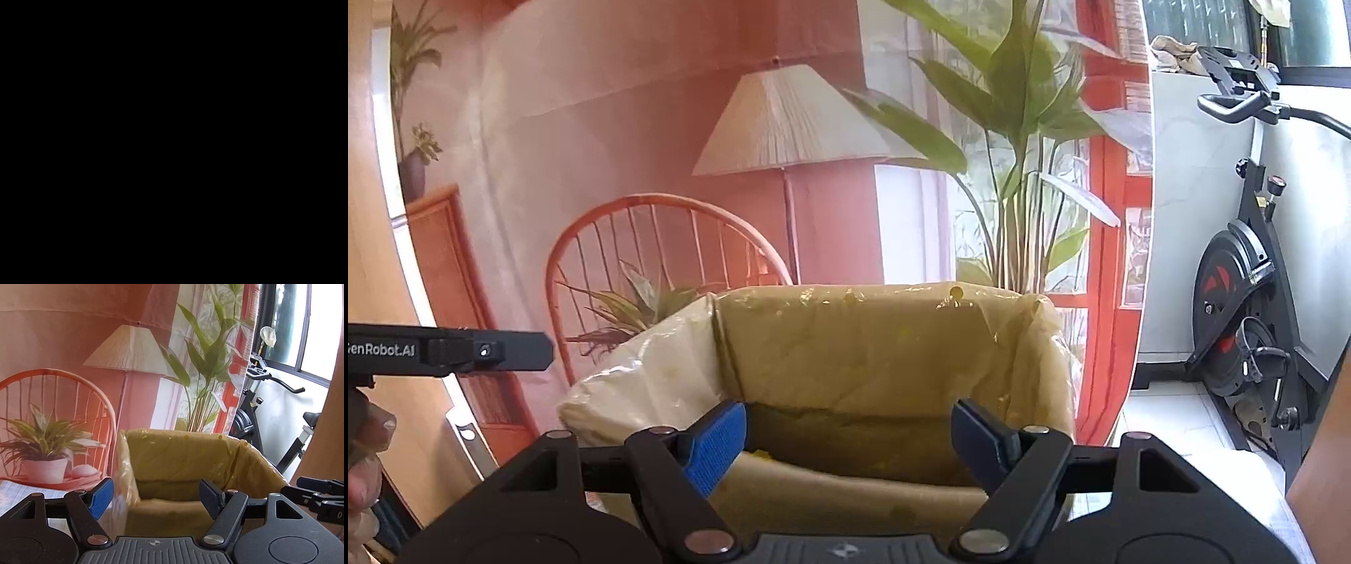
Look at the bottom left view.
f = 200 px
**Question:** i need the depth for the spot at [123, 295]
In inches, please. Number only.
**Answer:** 15.8

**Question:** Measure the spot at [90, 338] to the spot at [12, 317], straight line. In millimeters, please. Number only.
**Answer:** 206

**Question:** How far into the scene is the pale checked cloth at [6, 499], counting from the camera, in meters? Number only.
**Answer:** 0.333

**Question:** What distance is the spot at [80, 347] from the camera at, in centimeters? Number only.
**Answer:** 40.2

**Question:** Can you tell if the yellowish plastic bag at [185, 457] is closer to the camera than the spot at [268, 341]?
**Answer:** Yes.

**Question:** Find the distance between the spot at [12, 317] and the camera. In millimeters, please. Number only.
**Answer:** 278

